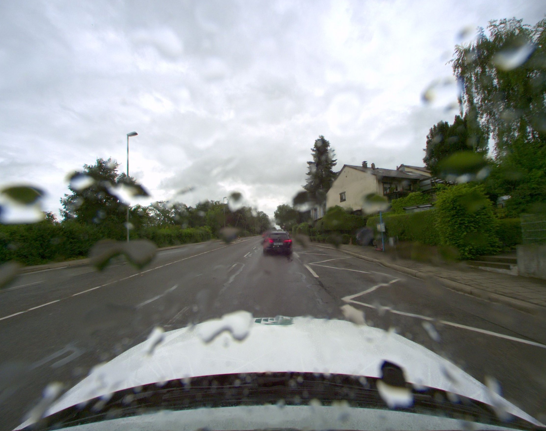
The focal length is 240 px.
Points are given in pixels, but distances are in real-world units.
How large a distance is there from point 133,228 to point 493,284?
93.4ft

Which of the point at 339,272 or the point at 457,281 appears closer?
the point at 457,281

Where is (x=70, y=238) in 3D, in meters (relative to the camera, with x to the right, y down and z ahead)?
(-13.83, 1.61, 16.01)

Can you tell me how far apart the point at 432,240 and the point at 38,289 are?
13.9 meters

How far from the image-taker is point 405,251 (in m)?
12.2

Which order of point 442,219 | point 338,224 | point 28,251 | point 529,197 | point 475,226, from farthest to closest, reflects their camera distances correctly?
point 338,224 > point 28,251 > point 529,197 > point 442,219 > point 475,226

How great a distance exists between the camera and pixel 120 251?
2074cm

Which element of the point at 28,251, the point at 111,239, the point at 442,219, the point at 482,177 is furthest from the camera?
the point at 111,239

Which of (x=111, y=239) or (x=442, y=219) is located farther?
(x=111, y=239)

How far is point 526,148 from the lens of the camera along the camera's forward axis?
11.0 metres

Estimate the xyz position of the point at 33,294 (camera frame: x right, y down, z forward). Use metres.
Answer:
(-6.44, 2.09, 6.21)

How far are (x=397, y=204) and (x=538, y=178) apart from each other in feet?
34.4

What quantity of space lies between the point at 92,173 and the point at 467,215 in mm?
23884

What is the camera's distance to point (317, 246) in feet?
70.9

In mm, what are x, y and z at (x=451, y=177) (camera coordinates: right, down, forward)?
(15858, -3297, 21446)

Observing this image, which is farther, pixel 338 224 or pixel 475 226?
pixel 338 224

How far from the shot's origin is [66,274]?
31.3ft

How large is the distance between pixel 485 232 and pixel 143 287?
11.1 m

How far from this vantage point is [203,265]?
34.5 ft

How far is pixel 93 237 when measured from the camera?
17816 millimetres

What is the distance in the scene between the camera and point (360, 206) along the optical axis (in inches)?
1113

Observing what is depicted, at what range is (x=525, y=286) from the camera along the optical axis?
5234 mm

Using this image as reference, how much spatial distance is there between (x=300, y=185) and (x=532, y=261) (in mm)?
38906
